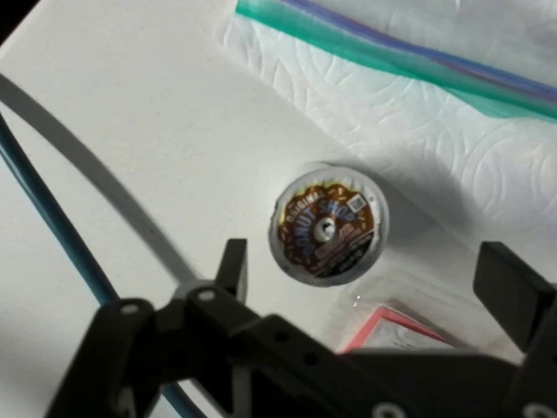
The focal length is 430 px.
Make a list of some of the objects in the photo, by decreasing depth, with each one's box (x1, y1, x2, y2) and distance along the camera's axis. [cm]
clear plastic zip bag: [322, 270, 522, 362]; 23.7 cm
red and white package: [346, 307, 453, 351]; 23.1 cm

